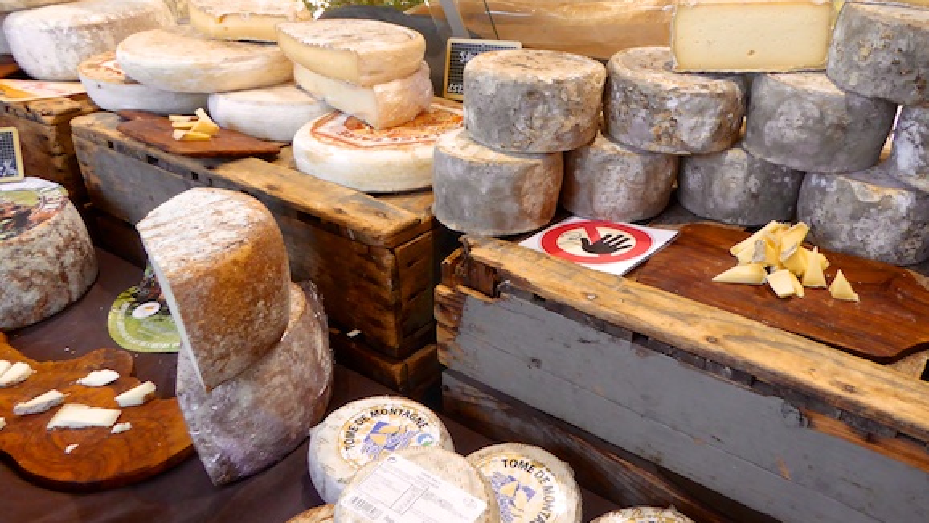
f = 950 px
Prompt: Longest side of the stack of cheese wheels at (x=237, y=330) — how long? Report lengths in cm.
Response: Approximately 32.6 cm.

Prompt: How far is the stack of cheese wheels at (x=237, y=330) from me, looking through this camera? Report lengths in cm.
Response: Approximately 106.5 cm.

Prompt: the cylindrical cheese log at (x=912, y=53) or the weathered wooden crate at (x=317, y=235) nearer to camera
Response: The cylindrical cheese log.

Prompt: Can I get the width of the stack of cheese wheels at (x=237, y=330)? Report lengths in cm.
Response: Approximately 16.5 cm.

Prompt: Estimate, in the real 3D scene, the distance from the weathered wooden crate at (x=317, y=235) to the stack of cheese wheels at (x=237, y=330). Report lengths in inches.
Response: Approximately 10.3 in.

